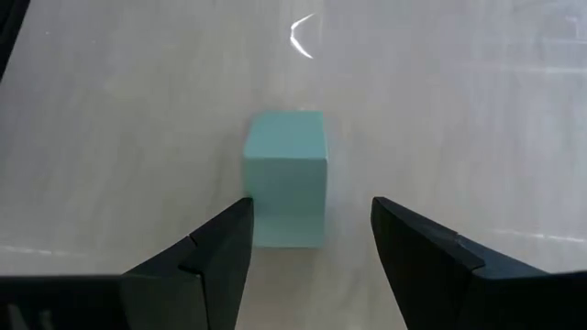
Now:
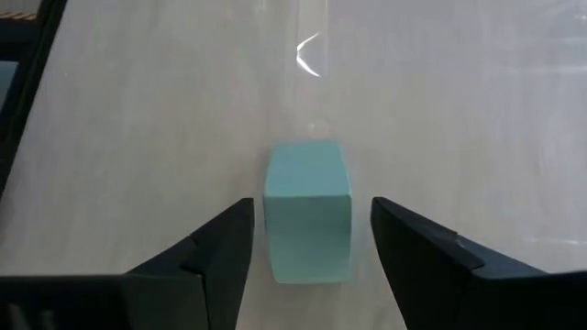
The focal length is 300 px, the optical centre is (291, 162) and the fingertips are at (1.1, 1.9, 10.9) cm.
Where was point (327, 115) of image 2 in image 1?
[313, 91]
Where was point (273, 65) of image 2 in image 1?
[265, 41]
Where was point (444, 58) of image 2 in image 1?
[434, 47]
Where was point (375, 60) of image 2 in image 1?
[367, 43]
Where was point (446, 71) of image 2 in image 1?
[434, 60]
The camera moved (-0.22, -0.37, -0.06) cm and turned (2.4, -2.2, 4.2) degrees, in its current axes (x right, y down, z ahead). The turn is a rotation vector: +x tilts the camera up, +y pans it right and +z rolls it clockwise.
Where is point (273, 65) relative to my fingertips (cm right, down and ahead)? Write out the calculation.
Match in image 1: (265, 41)
Lens distortion: small
Corrected for the turn = (265, 41) rotated by (-2.4, 2.2, -4.2) degrees = (269, 57)
Parallax in y = 57 - 65 = -8 px, too small to triangulate
Depth by eye ≈ 14.6 cm
Right of the camera = (x - centre x) · depth / focal length = (273 - 291) · 14.6 / 300 = -0.9 cm
Down from the camera = (y - centre y) · depth / focal length = (65 - 162) · 14.6 / 300 = -4.7 cm
Offset = (right, down, depth) - fingertips = (-0.9, -4.7, 14.6) - (1.1, 1.9, 10.9) = (-2.0, -6.6, 3.7) cm
Between the fingers? no
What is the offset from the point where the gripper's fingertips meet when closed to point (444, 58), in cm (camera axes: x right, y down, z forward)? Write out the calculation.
Match in image 1: (434, 47)
Lens distortion: small
Corrected for the turn = (434, 47) rotated by (-2.4, 2.2, -4.2) degrees = (438, 49)
Parallax in y = 49 - 58 = -9 px, too small to triangulate
Depth by eye ≈ 13.9 cm
Right of the camera = (x - centre x) · depth / focal length = (444 - 291) · 13.9 / 300 = 7.1 cm
Down from the camera = (y - centre y) · depth / focal length = (58 - 162) · 13.9 / 300 = -4.8 cm
Offset = (right, down, depth) - fingertips = (7.1, -4.8, 13.9) - (1.1, 1.9, 10.9) = (6.0, -6.7, 3.0) cm
Between the fingers? no
